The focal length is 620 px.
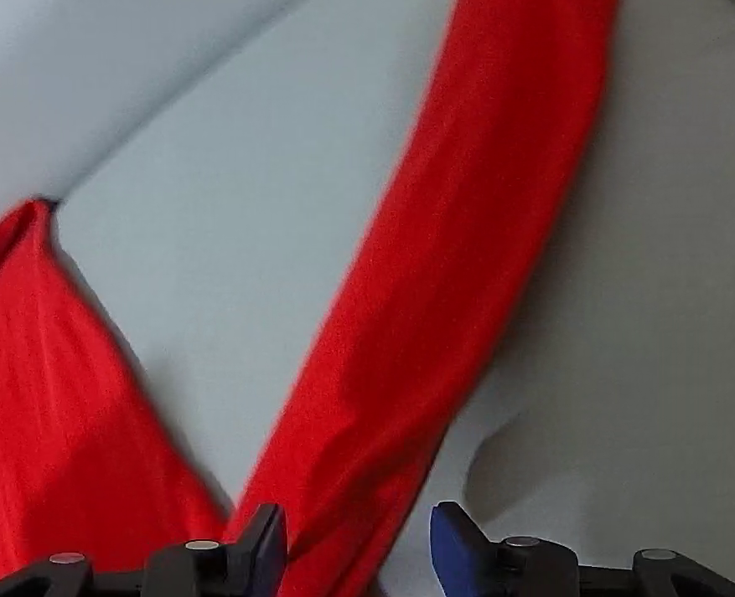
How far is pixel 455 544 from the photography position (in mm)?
103

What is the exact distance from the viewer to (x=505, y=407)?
0.642ft

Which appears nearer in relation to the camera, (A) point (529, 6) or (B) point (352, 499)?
(B) point (352, 499)

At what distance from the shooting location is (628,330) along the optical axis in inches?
7.47

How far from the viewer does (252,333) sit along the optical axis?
26.2 centimetres

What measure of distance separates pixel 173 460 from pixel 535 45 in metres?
0.232

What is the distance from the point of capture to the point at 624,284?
0.197 meters

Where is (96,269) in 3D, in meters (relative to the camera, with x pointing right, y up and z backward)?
(-0.160, 0.020, -0.344)

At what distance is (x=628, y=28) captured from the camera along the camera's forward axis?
24.8 centimetres

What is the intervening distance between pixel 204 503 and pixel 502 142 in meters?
0.181

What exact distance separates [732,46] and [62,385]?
0.368m

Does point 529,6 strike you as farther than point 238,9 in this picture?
No

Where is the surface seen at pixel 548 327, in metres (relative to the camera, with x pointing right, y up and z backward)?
(0.061, -0.009, -0.202)

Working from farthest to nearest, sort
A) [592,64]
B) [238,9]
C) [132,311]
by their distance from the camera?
1. [238,9]
2. [132,311]
3. [592,64]

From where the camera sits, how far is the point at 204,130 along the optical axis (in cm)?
35.2

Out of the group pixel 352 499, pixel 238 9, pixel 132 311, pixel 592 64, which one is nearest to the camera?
pixel 352 499

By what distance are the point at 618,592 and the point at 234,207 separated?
0.869ft

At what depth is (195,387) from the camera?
0.264 metres

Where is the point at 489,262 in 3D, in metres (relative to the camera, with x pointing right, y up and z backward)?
(0.040, 0.012, -0.203)

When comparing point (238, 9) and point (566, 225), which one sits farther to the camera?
point (238, 9)

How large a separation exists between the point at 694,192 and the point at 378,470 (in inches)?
5.85

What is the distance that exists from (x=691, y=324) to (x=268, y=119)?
0.238 metres

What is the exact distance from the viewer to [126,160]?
0.384 metres
